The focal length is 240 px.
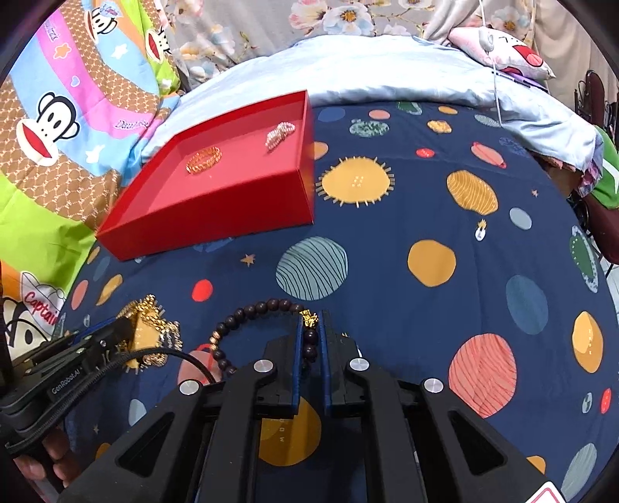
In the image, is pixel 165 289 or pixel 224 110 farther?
pixel 224 110

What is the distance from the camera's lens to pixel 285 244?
17.7 cm

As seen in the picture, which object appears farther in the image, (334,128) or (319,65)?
(319,65)

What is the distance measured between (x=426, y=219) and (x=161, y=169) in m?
0.362

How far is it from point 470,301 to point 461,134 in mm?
239

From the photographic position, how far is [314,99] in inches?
12.63

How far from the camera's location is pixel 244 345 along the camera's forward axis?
0.454ft

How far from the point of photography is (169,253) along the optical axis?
0.205 meters

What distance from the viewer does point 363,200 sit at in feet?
0.615

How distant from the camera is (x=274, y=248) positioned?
0.177m

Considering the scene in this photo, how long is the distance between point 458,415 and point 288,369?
6.0 centimetres

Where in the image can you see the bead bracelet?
[255,333]

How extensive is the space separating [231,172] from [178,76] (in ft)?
2.964

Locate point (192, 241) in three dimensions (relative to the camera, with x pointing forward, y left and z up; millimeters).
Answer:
(195, 105, 17)

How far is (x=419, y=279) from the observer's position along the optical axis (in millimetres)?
138

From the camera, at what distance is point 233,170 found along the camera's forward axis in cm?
26.6

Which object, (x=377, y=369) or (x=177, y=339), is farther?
(x=177, y=339)

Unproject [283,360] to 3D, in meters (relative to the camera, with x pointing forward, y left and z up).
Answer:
(0.083, 0.010, -0.037)
